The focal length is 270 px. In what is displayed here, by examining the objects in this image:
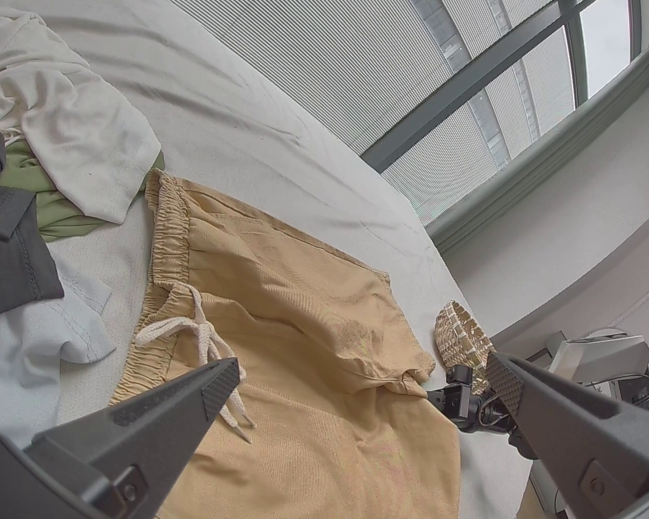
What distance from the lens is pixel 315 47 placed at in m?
0.914

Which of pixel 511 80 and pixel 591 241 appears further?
pixel 591 241

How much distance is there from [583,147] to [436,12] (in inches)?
65.42

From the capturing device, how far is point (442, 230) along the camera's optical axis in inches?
71.57

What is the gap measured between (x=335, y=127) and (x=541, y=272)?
1.782m

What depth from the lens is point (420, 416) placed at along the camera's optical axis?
0.283 meters

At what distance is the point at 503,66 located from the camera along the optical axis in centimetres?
97.4

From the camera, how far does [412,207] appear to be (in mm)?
1646

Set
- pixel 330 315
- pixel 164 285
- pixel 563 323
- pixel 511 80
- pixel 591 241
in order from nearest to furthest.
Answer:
pixel 164 285 → pixel 330 315 → pixel 511 80 → pixel 591 241 → pixel 563 323

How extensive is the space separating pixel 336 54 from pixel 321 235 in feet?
3.210

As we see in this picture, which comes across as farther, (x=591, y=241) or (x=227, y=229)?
(x=591, y=241)

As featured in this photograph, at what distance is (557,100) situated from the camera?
122.8cm

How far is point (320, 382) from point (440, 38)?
1477mm

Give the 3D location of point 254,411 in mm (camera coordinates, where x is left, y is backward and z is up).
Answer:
(60, -210, -129)

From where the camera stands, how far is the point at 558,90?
3.822 feet

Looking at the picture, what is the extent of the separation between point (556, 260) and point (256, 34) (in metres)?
2.298

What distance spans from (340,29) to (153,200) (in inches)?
44.28

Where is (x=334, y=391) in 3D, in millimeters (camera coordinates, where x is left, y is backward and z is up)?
(-9, -282, -147)

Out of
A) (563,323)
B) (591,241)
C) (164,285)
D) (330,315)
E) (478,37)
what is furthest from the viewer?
(563,323)

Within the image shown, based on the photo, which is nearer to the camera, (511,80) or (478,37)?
(478,37)

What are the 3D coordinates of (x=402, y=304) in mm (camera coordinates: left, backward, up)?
(-170, -566, -102)

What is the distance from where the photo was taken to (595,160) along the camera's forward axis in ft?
4.344

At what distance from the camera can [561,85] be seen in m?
1.137
